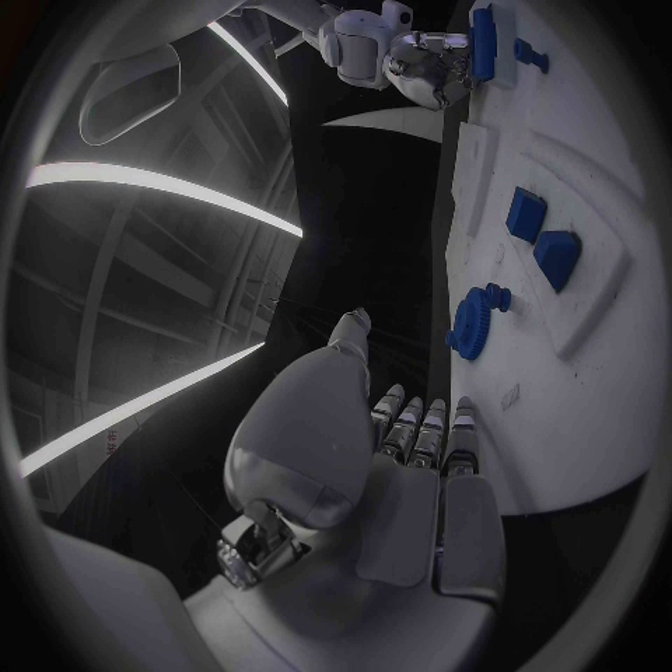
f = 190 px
What distance is pixel (448, 297) from the camera at? [millimetres]
=> 271 millimetres.
Distance from camera to pixel (451, 366): does it exceed 80 millimetres? Write 1 for yes and 0 for no.
=> 1
Camera-to-pixel (478, 219) range? [millimetres]
=> 151 millimetres.
i need the depth for pixel (479, 282)
[millimetres]
=> 151 millimetres.
What depth would a depth sensor at the camera report for pixel (448, 290)? [millimetres]
=> 268 millimetres.
What is the depth value of pixel (473, 401)? [millimetres]
=> 130 millimetres.
Taking depth into account, what's the distance between pixel (473, 401) and pixel (448, 297)? [millimetres]
=> 181 millimetres.
